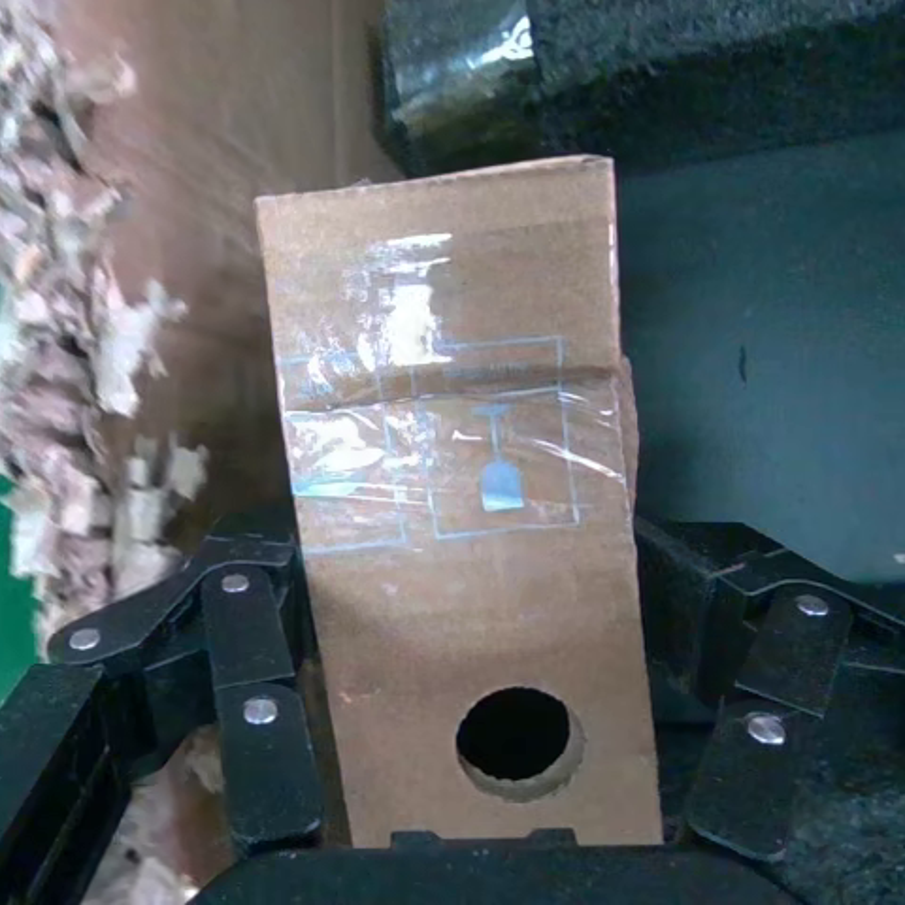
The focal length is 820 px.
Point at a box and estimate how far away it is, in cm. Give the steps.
Location: (444, 293)
Edge pixels: (301, 526), (630, 498)
Size in pixels = √((630 - 301)² + (526 - 498)²) = 330 px
Actual size ≈ 5.3 cm
Distance = focal length × actual size / size in pixels = 820 × 5.3 / 330 = 13.2 cm
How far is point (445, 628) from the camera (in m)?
0.133
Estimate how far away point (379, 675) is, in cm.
13.4
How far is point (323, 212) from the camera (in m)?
0.128
